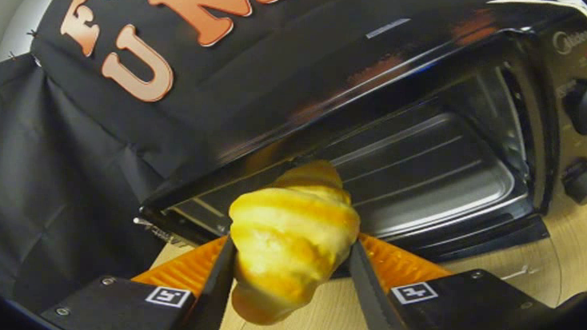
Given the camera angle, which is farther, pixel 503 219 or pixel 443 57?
pixel 503 219

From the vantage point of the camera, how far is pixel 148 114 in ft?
2.718

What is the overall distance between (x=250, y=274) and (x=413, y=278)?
0.239 feet

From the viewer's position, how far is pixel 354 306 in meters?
0.186

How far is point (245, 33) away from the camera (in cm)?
58.5

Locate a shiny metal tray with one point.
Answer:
(429, 176)

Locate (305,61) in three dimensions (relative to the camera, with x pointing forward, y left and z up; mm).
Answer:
(618, -32, 300)

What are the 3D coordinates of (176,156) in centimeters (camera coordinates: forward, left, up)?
(95.1, 45.7, 3.4)

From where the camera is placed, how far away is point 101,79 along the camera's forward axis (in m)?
0.739

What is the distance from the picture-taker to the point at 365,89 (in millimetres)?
85

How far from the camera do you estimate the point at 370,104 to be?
0.281 ft

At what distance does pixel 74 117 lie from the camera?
0.815 metres

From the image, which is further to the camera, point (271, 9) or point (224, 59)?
point (224, 59)

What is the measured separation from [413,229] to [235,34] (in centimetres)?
66.0

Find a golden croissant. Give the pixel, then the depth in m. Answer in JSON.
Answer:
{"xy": [292, 240], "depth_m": 0.117}

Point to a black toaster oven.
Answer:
(413,112)

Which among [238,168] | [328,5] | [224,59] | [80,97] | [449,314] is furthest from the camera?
[80,97]

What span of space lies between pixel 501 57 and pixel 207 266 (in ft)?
0.499

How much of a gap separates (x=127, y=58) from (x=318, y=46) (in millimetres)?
627

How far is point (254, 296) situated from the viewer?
0.366ft
